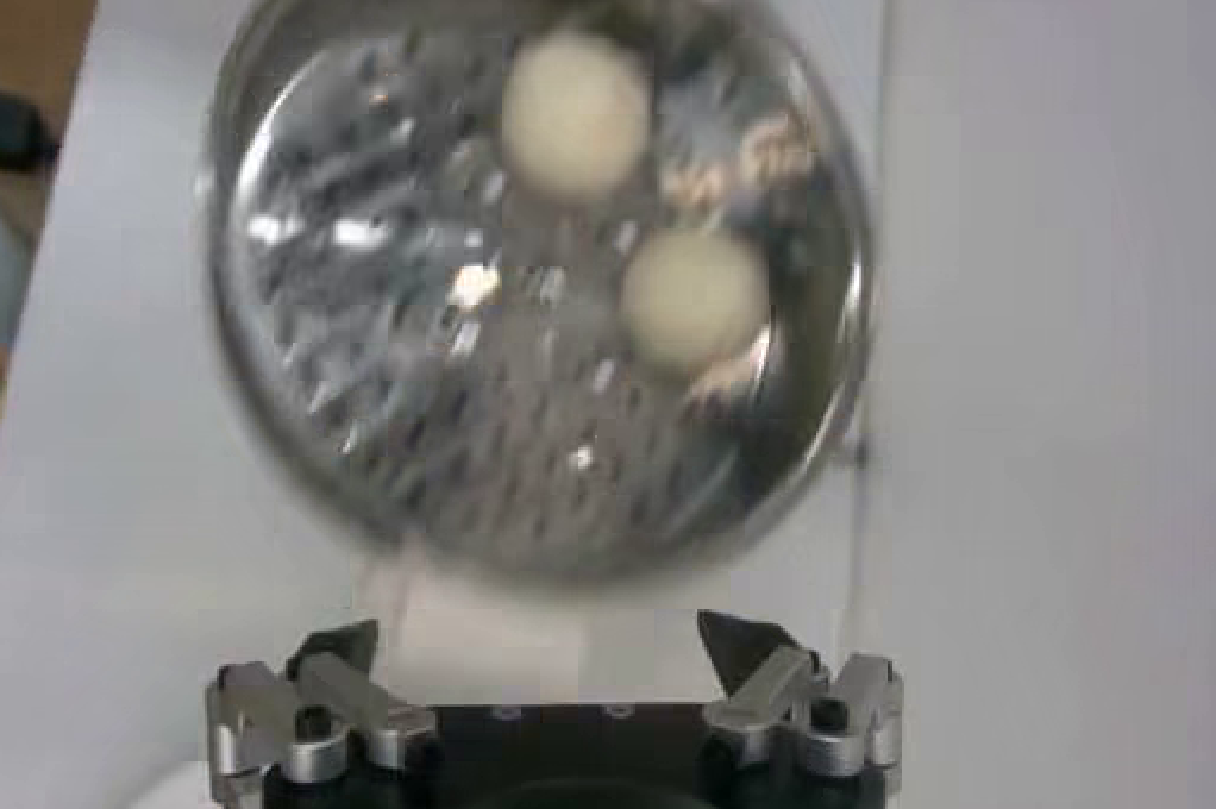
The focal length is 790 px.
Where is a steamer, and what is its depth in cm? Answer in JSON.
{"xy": [538, 286], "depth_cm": 39.2}
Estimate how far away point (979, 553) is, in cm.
51.2
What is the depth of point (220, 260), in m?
0.323
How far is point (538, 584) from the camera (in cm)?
31.4
